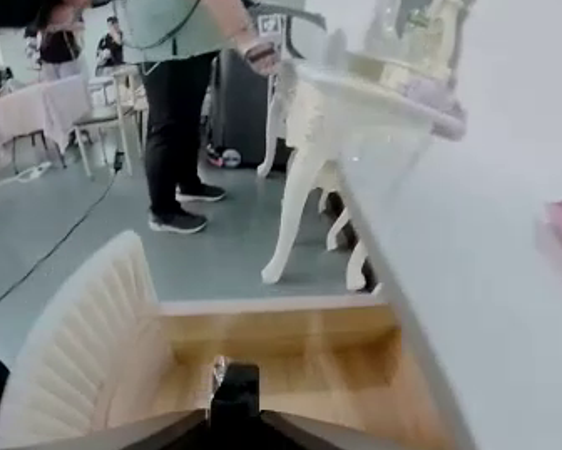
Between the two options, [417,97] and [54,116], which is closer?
[417,97]

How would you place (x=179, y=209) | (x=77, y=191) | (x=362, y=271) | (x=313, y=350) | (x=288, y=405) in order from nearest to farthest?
(x=288, y=405) → (x=313, y=350) → (x=362, y=271) → (x=179, y=209) → (x=77, y=191)

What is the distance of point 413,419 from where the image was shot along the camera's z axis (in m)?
0.222

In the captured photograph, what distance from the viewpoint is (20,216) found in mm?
1260

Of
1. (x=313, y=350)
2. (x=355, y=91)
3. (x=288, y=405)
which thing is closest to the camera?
(x=288, y=405)

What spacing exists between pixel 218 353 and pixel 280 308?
0.091m

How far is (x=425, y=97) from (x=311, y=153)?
1.171 feet

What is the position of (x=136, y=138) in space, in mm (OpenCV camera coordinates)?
(-1278, -863, 2142)

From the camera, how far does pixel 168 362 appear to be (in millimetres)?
222

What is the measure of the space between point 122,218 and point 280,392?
144.0 cm

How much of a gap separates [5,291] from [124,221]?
0.746 meters

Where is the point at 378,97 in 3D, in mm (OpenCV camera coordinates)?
(255, -338, 658)

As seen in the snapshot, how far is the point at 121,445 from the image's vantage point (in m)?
0.045

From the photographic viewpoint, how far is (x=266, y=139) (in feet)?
5.913

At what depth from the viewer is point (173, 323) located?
19.6cm

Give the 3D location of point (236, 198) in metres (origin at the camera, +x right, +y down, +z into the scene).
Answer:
(-0.265, -0.168, 1.560)

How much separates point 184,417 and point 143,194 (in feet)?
5.620

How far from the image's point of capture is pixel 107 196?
149.8cm

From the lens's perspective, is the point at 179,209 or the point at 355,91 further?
the point at 179,209

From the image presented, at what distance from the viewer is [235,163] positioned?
6.137ft

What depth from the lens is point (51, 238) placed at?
44.45 inches

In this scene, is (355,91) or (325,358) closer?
(325,358)

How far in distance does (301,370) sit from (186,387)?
135 mm
